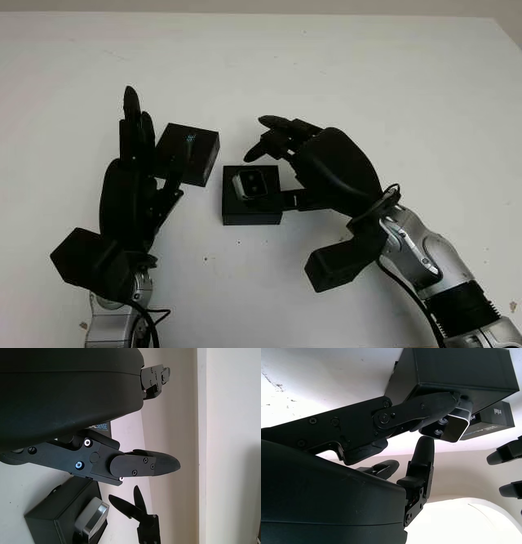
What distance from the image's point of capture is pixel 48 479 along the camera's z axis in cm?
17.6

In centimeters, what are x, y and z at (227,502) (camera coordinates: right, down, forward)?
(29.5, 17.7, 48.1)

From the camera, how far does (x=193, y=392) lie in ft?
1.419

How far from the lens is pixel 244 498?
0.461 metres

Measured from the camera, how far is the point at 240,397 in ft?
1.313

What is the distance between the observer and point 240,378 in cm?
39.1

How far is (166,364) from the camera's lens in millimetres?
441

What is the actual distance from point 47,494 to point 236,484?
1.616 feet

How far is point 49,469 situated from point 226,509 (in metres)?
0.524

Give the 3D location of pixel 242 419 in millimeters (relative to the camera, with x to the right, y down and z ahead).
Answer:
(291, -65, 411)

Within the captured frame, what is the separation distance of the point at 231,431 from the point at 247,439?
0.044 metres

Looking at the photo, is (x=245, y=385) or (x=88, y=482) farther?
(x=245, y=385)

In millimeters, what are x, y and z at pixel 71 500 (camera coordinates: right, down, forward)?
(-59, 55, 158)

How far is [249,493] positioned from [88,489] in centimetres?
48.3

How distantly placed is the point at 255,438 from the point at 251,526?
27.3cm

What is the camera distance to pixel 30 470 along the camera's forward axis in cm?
15.5

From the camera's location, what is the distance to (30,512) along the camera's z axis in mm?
150

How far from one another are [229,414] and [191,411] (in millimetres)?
95

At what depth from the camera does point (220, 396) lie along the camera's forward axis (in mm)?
412

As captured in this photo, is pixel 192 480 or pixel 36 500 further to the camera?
pixel 192 480

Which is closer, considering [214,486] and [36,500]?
[36,500]
